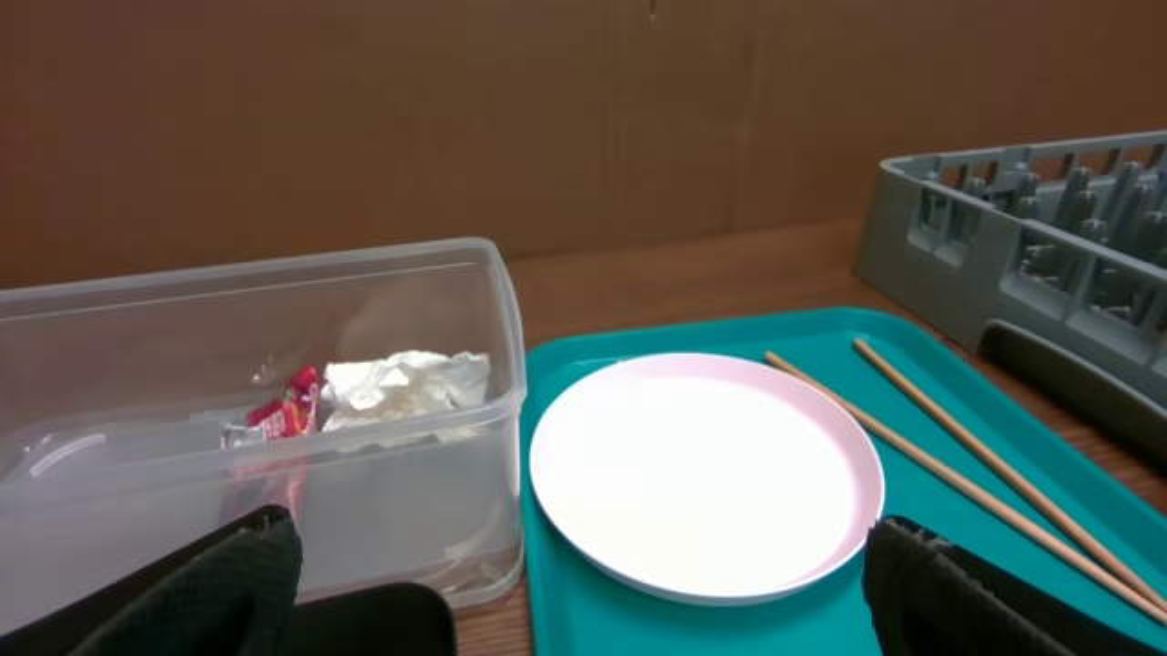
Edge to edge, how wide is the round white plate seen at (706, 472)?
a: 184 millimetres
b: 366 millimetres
a
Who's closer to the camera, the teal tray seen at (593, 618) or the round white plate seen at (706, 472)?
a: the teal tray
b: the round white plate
a
